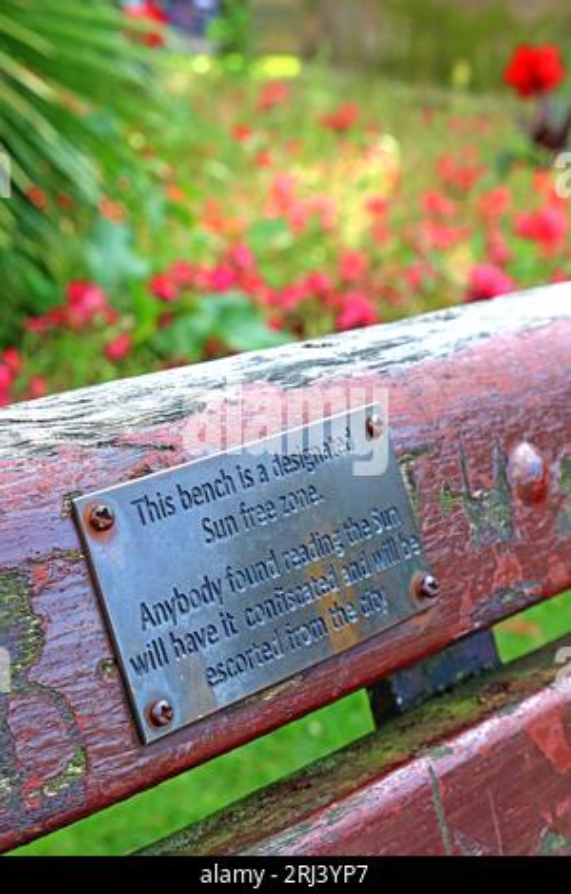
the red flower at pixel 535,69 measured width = 7 cm
